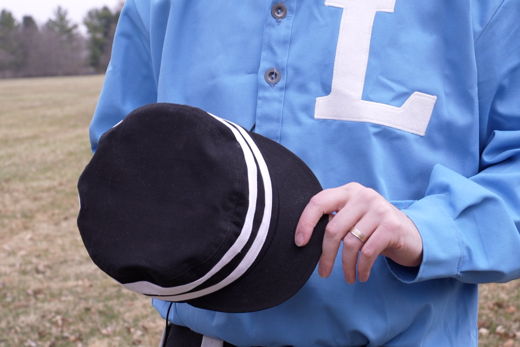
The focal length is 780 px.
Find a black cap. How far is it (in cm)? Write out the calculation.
Pixel: (198, 211)
Endpoints: (85, 168), (317, 258)
Span in pixels = √((317 - 85)² + (258 - 168)²) = 249 px
True span ≈ 25.0 cm
Depth = focal length · true span / span in pixels = 780 · 25.0 / 249 = 78.3 cm
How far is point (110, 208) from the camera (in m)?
0.78
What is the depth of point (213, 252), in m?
0.76
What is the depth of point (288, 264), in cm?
80.7
